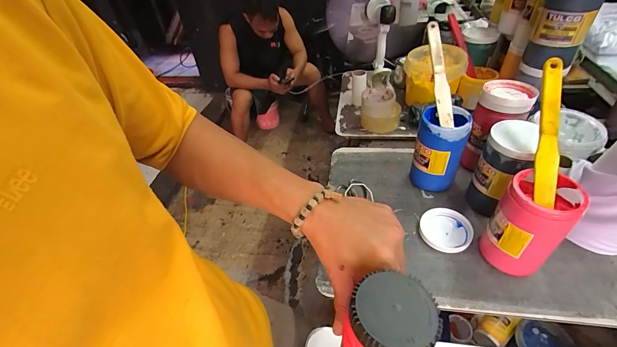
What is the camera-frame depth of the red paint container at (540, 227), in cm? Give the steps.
Edges: (564, 174), (496, 268)
Real size across the view ≈ 18.8 cm
Apparent size = √((564 - 496)² + (268 - 174)²) = 116 px
Focal length ≈ 300 px
Distance from the camera = focal length × real size / apparent size = 300 × 18.8 / 116 = 48.6 cm
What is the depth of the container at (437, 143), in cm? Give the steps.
Edges: (453, 105), (437, 192)
Real size across the view ≈ 18.8 cm
Apparent size = √((453 - 437)² + (192 - 105)²) = 88 px
Distance from the camera = focal length × real size / apparent size = 300 × 18.8 / 88 = 64.1 cm
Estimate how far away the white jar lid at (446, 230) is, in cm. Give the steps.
Edges: (418, 230), (473, 230)
Real size across the view ≈ 10.8 cm
Apparent size = 473 - 418 = 55 px
Distance from the camera = focal length × real size / apparent size = 300 × 10.8 / 55 = 58.9 cm
